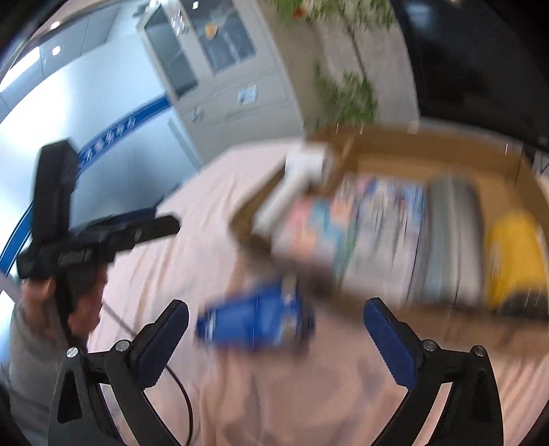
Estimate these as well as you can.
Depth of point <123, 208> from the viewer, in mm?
about 1398 mm
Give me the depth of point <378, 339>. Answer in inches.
about 3.3 in
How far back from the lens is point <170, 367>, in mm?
about 236 mm
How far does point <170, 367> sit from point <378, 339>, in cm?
about 28.9 cm
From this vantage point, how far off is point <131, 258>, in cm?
about 49.3 cm
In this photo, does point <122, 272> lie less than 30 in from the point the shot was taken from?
yep
